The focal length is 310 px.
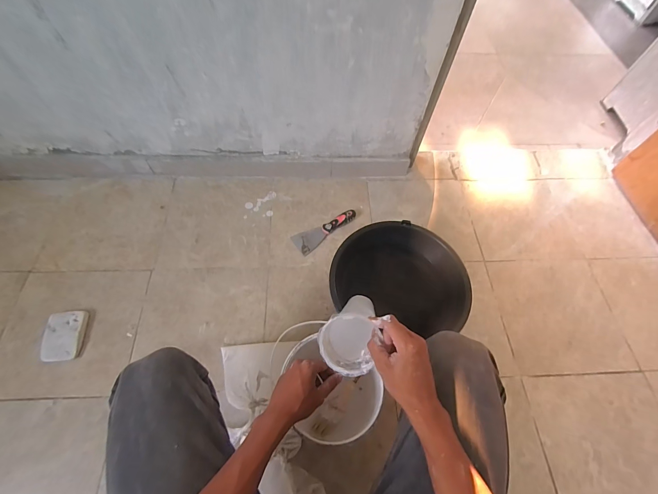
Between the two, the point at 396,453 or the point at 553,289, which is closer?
the point at 396,453

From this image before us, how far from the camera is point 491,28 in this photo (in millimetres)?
1437

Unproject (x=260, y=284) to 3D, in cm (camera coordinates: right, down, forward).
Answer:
(-17.3, 9.6, 78.9)

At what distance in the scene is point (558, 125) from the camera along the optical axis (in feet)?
3.918

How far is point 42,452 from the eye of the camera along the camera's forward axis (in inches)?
23.81

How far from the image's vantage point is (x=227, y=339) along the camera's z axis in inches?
28.47

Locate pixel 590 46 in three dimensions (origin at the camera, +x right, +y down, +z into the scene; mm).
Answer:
(1205, -922, 1434)

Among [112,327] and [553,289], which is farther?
[553,289]

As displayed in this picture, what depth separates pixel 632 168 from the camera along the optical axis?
94.6 centimetres

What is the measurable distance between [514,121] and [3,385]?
65.68 inches

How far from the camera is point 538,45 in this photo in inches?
56.99

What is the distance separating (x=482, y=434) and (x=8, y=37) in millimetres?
1047

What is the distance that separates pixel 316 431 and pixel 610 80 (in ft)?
5.682

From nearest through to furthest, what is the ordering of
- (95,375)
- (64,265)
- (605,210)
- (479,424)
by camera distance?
(479,424), (95,375), (64,265), (605,210)

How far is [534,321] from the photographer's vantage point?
2.528 ft

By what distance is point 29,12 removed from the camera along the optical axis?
1.825ft

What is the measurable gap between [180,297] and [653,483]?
1.069 metres

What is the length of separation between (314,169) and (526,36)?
52.64 inches

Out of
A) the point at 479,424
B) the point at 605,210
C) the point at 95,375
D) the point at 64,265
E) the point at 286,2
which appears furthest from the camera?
the point at 605,210

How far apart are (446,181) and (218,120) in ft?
2.233

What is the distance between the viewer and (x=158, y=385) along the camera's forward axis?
41.7 cm

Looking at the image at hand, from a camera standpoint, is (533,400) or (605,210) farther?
(605,210)

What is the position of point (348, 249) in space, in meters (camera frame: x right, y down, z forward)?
(0.041, 0.006, 0.641)
